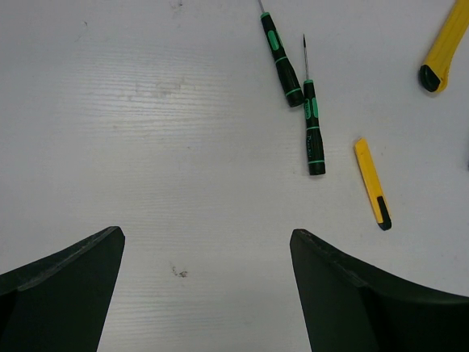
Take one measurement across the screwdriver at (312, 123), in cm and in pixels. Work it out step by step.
Actual span ≈ 14.5 cm
Endpoints: (304, 35), (317, 174)
Apparent span = sqrt((317 - 304)^2 + (174 - 35)^2) = 140 px
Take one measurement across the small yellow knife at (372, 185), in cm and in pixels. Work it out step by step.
Actual span ≈ 10.0 cm
Endpoints: (358, 140), (387, 229)
Apparent span = sqrt((387 - 358)^2 + (229 - 140)^2) = 94 px
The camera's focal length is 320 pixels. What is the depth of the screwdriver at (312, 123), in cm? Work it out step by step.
Depth = focal length * actual span / apparent span = 320 * 14.5 / 140 = 33.1 cm
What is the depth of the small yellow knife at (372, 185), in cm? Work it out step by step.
Depth = focal length * actual span / apparent span = 320 * 10.0 / 94 = 34.0 cm
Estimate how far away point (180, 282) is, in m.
0.324
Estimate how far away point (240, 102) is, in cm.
32.2
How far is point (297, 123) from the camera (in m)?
0.328
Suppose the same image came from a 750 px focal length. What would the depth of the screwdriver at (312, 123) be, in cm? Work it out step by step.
Depth = focal length * actual span / apparent span = 750 * 14.5 / 140 = 77.7 cm
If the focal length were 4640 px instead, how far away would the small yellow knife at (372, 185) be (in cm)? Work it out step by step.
Depth = focal length * actual span / apparent span = 4640 * 10.0 / 94 = 493.6 cm
